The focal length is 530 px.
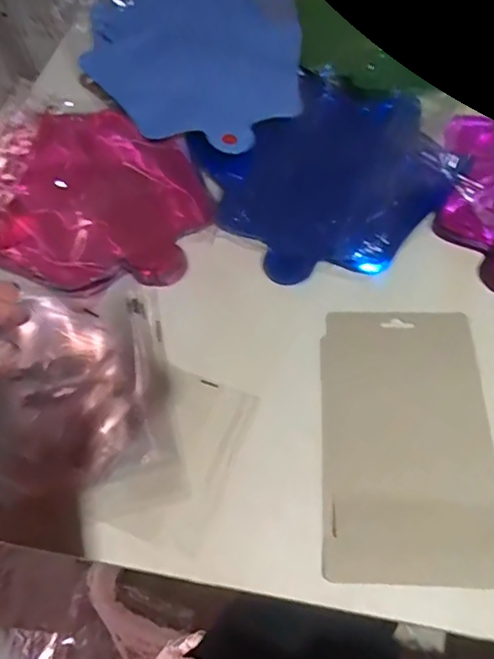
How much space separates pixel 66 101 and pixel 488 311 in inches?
17.71

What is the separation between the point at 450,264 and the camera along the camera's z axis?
45.6cm

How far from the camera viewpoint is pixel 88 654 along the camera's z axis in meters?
1.008

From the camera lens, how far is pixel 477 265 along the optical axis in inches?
17.81

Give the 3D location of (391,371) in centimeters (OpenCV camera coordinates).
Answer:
(11.1, 3.2, 40.4)

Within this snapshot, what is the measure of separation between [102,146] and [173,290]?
183 mm

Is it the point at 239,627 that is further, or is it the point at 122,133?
the point at 122,133

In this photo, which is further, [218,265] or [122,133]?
[122,133]

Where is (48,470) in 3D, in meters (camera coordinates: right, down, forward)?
(-0.142, 0.101, 0.381)

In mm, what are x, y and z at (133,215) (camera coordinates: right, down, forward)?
(-100, -100, 474)

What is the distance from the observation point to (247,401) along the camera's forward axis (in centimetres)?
39.8

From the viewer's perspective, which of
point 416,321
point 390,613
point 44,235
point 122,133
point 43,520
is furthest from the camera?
point 122,133

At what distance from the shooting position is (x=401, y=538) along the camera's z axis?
34.2 centimetres

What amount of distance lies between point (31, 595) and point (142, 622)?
237mm

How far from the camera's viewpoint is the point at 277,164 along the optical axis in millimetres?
495

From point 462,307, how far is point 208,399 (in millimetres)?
222

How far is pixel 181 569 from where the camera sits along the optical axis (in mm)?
339

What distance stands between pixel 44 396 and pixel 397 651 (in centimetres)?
44.4

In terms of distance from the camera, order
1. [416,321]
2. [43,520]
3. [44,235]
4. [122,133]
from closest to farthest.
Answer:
1. [43,520]
2. [416,321]
3. [44,235]
4. [122,133]

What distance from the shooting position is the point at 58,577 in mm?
1064

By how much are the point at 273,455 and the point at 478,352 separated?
0.592 ft

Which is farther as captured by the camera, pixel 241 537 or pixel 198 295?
pixel 198 295

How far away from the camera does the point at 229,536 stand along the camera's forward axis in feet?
1.136
